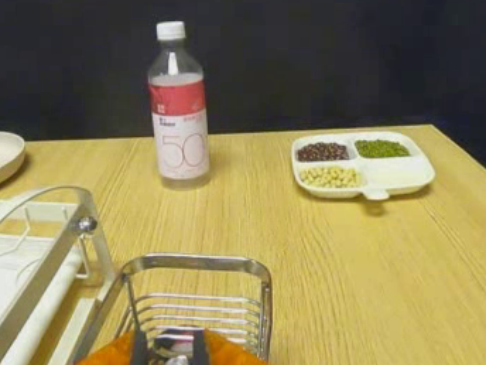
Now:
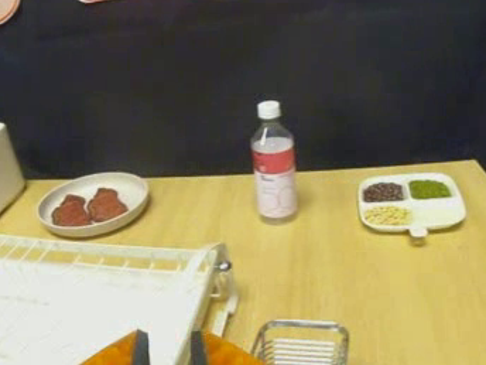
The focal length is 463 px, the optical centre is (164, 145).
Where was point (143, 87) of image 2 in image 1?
[32, 35]
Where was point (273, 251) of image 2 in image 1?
[179, 219]
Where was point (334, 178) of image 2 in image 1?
[260, 139]
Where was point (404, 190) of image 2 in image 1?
[350, 150]
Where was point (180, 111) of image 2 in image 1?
[73, 63]
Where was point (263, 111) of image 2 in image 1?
[163, 32]
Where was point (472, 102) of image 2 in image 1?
[425, 58]
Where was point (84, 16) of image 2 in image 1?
out of view
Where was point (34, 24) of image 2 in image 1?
out of view
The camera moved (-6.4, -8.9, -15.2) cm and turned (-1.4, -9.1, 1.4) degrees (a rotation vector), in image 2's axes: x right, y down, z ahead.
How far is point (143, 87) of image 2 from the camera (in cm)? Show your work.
Match in image 1: (32, 35)
Lens distortion: too large to triangulate
Estimated depth ≈ 88.4 cm
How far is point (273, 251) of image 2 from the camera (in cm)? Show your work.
Match in image 1: (179, 219)
Lens distortion: too large to triangulate
Estimated depth ≈ 58.1 cm
